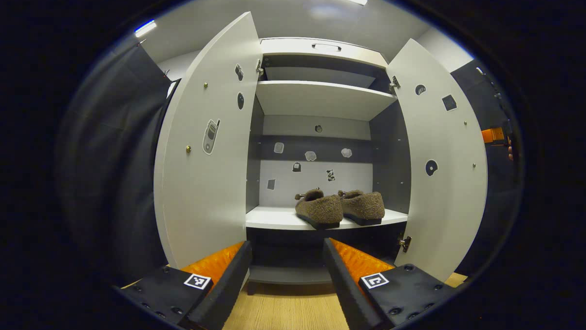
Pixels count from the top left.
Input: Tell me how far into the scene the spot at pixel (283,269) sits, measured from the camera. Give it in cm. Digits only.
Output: 40.1
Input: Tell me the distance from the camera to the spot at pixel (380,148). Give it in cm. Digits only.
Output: 58.8
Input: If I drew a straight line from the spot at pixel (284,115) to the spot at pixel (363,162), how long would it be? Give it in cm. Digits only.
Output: 43.1
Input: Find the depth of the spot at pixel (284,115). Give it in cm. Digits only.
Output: 68.1
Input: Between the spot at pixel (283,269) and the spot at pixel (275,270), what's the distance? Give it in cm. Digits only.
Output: 2.6
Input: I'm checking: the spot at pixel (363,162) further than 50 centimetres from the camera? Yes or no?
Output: yes
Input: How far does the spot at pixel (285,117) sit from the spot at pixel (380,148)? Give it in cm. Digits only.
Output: 44.9
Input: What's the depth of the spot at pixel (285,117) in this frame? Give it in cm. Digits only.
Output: 68.1
